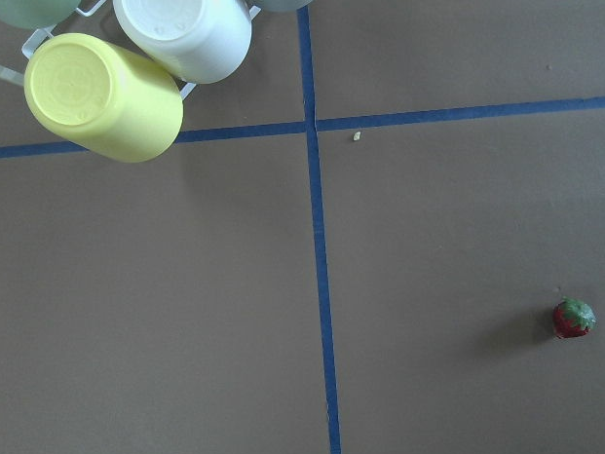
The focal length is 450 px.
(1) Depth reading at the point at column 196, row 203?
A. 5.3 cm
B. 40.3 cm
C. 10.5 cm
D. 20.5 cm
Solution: B
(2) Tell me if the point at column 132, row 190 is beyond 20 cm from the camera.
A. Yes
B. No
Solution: A
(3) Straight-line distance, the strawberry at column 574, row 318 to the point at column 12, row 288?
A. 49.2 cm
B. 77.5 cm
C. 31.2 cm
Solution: A
